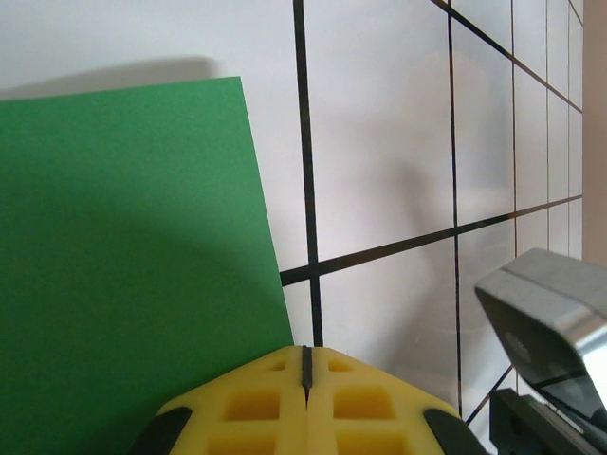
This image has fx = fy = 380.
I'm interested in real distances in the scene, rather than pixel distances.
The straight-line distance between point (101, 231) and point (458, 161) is 16.1 cm.
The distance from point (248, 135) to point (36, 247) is 4.5 cm.
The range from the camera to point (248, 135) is 8.1 cm.
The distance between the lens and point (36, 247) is 5.5 cm.
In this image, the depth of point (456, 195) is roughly 17.6 cm.
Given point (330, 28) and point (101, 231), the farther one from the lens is point (330, 28).
